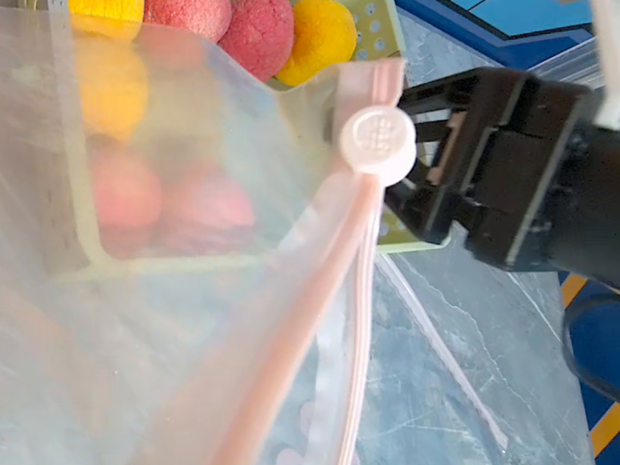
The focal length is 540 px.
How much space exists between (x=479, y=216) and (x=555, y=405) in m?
0.496

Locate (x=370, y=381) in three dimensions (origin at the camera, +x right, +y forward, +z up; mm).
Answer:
(41, 471, -112)

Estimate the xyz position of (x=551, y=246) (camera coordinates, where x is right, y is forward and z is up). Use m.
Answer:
(0.085, 0.248, -0.005)

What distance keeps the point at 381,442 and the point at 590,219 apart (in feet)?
0.916

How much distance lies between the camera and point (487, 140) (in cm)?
23.6

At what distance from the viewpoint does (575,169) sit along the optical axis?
24.3cm

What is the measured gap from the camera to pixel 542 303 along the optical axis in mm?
710

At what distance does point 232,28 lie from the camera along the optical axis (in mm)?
393

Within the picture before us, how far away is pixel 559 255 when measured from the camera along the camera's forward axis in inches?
9.77

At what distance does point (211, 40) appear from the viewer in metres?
0.360

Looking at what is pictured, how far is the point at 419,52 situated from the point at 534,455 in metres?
0.401

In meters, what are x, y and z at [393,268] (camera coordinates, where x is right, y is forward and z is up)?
(0.064, 0.527, -0.030)

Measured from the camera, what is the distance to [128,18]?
31.1 cm

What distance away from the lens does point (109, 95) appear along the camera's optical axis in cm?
31.4

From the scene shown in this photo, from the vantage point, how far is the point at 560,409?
67.7 cm
